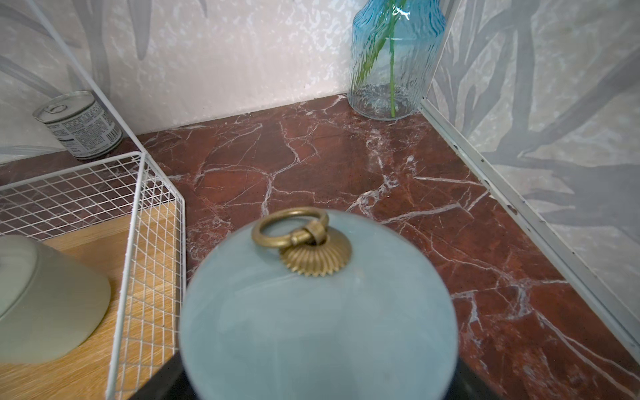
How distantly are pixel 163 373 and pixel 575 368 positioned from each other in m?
0.296

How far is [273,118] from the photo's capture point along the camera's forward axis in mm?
381

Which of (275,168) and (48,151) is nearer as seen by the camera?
(275,168)

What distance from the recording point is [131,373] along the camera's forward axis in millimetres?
184

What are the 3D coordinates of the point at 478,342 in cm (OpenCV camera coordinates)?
(14.5, 11.5, 19.6)

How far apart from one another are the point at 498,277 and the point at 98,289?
1.243 feet

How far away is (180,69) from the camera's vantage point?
355 millimetres

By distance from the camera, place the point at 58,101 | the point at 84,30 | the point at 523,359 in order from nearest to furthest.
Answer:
the point at 523,359, the point at 84,30, the point at 58,101

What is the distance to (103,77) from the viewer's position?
336 millimetres

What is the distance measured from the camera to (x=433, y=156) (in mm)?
319

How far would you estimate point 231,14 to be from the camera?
0.325m

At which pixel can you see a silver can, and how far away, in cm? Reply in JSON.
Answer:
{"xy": [79, 124], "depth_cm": 31.3}

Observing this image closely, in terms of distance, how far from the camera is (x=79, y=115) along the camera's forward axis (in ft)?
1.015

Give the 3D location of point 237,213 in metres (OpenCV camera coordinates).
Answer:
(-0.094, 0.013, 0.281)

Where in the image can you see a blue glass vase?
(394, 62)

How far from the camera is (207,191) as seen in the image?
301mm

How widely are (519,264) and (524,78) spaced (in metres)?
0.232

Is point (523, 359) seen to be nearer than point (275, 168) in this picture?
Yes

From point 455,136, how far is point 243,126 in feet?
1.235
